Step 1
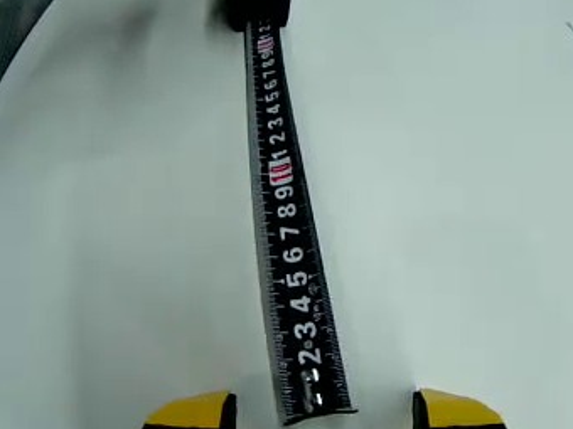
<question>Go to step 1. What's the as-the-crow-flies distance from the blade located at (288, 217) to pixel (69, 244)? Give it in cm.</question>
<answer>11.6</answer>
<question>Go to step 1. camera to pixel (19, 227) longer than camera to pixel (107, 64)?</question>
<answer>No.</answer>
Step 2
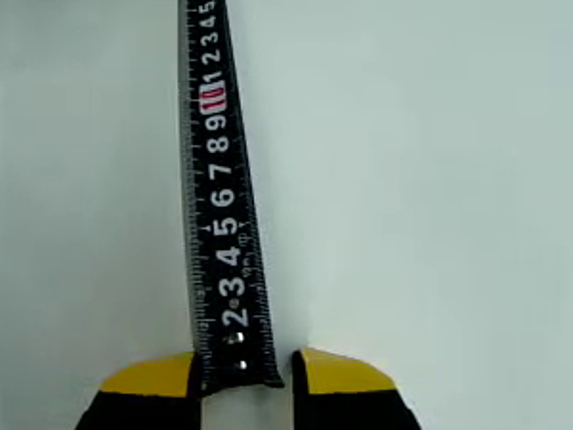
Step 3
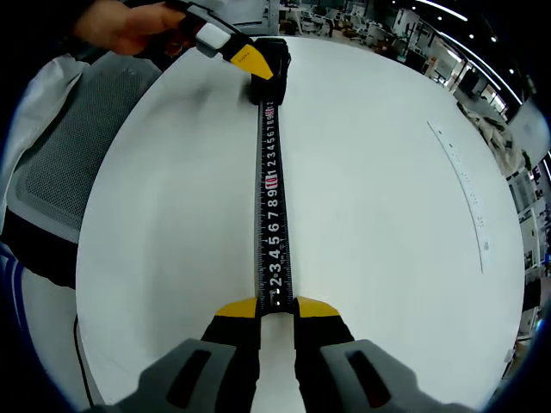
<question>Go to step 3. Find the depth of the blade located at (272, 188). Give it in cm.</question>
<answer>15.1</answer>
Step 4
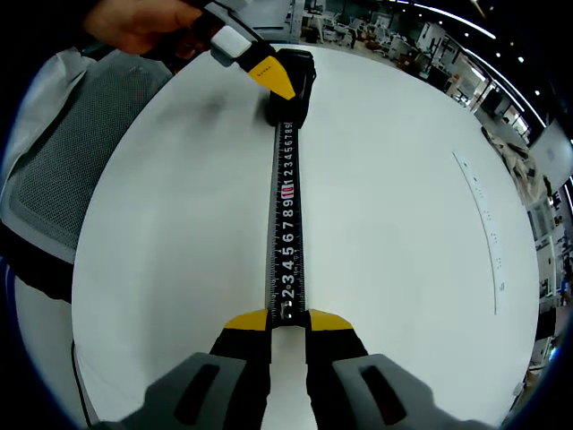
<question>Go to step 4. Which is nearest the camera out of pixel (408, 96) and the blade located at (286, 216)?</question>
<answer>blade located at (286, 216)</answer>
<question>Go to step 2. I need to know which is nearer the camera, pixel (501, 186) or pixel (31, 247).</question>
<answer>pixel (31, 247)</answer>
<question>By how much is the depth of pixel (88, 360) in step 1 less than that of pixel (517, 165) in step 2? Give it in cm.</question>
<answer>2.5</answer>
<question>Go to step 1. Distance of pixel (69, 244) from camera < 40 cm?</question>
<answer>Yes.</answer>
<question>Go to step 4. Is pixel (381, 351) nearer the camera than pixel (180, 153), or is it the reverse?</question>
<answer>pixel (381, 351)</answer>
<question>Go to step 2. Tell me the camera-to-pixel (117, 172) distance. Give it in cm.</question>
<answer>14.6</answer>
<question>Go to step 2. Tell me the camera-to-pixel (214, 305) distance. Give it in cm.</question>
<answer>12.5</answer>
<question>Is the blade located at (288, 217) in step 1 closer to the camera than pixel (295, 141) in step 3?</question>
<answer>Yes.</answer>
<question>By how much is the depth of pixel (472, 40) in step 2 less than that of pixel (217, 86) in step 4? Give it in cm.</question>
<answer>6.8</answer>
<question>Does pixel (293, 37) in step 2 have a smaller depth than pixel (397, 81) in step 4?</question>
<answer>Yes.</answer>
